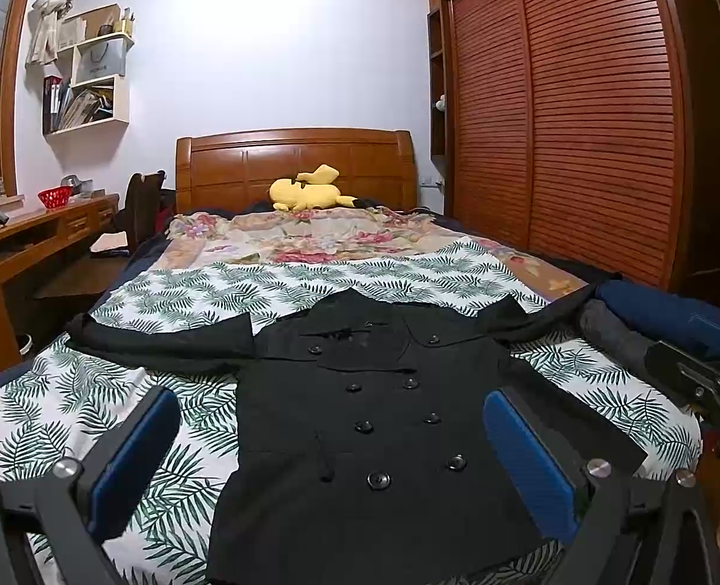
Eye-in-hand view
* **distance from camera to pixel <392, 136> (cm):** 215
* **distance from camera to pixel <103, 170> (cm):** 179
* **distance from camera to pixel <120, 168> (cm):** 183
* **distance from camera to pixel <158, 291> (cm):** 92
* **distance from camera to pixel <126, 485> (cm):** 7
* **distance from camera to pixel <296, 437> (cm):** 42
